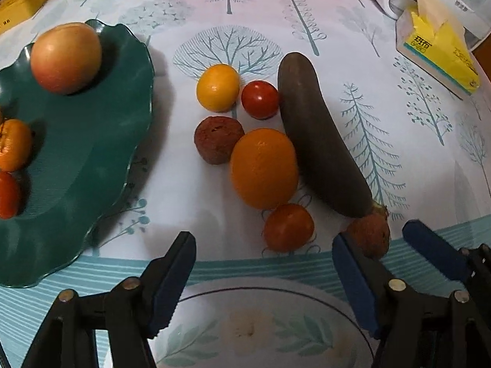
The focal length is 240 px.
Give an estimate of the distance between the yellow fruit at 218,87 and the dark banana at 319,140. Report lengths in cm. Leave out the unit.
7.6
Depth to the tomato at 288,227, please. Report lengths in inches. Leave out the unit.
5.1
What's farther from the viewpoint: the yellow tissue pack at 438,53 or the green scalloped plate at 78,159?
yellow tissue pack
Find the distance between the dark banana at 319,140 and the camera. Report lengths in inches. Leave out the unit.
5.7
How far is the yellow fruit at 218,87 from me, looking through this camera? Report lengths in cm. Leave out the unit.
15.3
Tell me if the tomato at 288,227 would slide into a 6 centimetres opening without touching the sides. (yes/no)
Yes
